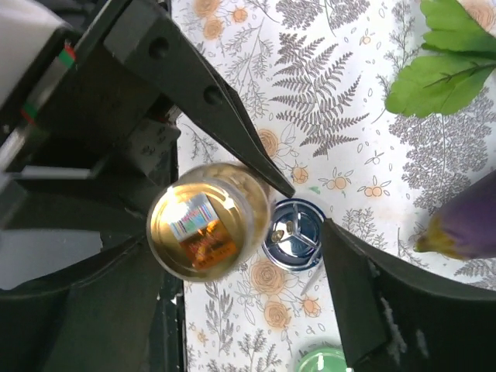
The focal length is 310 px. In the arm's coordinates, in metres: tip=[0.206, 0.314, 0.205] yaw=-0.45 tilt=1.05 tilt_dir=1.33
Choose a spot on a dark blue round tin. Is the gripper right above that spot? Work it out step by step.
Dark blue round tin: pixel (291, 243)
Spot straight below the gripper: (245, 228)
Error right in the picture ≈ -0.017 m (measured parallel to the ground, though from here the point appears right of the landing spot)
Error up in the picture ≈ -0.014 m
Picture right, in the arm's axes = (cos(yaw), sin(yaw)) = (cos(-0.45), sin(-0.45)) = (0.900, -0.435)
Picture up, in the arm's axes = (-sin(yaw), cos(yaw)) = (0.435, 0.900)
Move = error right * picture right + error up * picture up = -0.017 * (0.900, -0.435) + (-0.014) * (0.435, 0.900) = (-0.021, -0.005) m
Target = tip + move = (0.206, 0.314) + (-0.021, -0.005) = (0.185, 0.309) m
Length of the move = sqrt((-0.021)^2 + (-0.005)^2) = 0.022 m
Lined up (within 0.02 m)? 0.022 >= 0.02, so no
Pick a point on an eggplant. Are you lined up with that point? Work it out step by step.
Eggplant: pixel (460, 232)
Spot straight below the gripper: (245, 228)
Error right in the picture ≈ 0.127 m
Error up in the picture ≈ -0.002 m
Picture right, in the arm's axes = (cos(yaw), sin(yaw)) = (cos(-0.45), sin(-0.45)) = (0.900, -0.435)
Picture up, in the arm's axes = (-sin(yaw), cos(yaw)) = (0.435, 0.900)
Move = error right * picture right + error up * picture up = 0.127 * (0.900, -0.435) + (-0.002) * (0.435, 0.900) = (0.113, -0.057) m
Target = tip + move = (0.206, 0.314) + (0.113, -0.057) = (0.319, 0.257) m
Length of the move = sqrt(0.113^2 + (-0.057)^2) = 0.127 m
Lined up (within 0.02 m)? 0.127 >= 0.02, so no
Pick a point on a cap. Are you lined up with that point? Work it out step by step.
Cap: pixel (326, 359)
Spot straight below the gripper: (245, 228)
Error right in the picture ≈ 0.016 m
Error up in the picture ≈ -0.125 m
Picture right, in the arm's axes = (cos(yaw), sin(yaw)) = (cos(-0.45), sin(-0.45)) = (0.900, -0.435)
Picture up, in the arm's axes = (-sin(yaw), cos(yaw)) = (0.435, 0.900)
Move = error right * picture right + error up * picture up = 0.016 * (0.900, -0.435) + (-0.125) * (0.435, 0.900) = (-0.040, -0.119) m
Target = tip + move = (0.206, 0.314) + (-0.040, -0.119) = (0.166, 0.195) m
Length of the move = sqrt((-0.040)^2 + (-0.119)^2) = 0.126 m
Lined up (within 0.02 m)? 0.126 >= 0.02, so no
